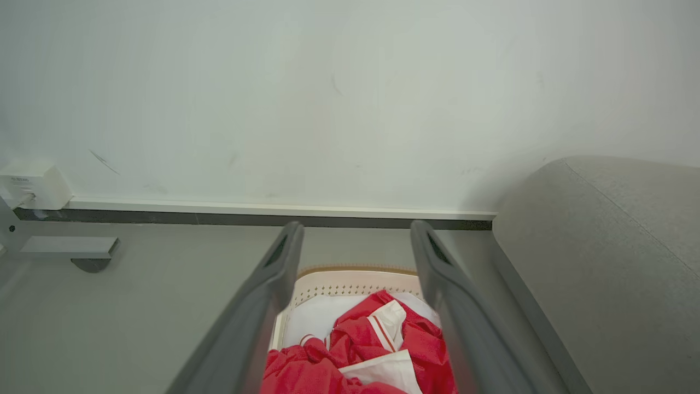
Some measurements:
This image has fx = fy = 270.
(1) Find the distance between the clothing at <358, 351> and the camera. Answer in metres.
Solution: I'd say 0.377m.
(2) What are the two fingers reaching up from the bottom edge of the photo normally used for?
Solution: They are normally used for gripping and picking up objects.
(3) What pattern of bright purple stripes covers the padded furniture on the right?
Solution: The padded furniture on the right is plain grey, with no purple stripes.
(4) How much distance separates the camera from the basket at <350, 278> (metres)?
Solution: Roughly 0.482m from the viewpoint.
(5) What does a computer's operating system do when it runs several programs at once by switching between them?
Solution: It is multitasking, sharing the processor's time among the programs.
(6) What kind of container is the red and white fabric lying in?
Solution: Basket
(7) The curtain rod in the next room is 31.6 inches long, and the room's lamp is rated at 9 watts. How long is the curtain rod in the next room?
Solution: The curtain rod is 31.6 inches long.
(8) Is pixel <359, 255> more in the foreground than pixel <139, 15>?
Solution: no
